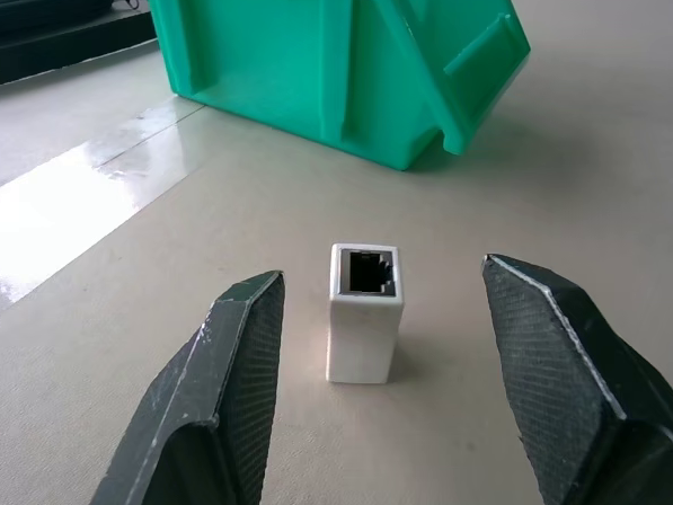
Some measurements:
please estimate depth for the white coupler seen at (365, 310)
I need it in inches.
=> 4.2 inches
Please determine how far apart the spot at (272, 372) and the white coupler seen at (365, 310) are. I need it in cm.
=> 2.7 centimeters
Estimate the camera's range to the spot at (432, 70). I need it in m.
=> 0.173 meters
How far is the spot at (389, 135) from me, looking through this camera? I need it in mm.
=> 206 millimeters
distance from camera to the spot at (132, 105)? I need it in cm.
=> 25.7 centimeters
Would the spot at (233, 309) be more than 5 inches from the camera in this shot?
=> No
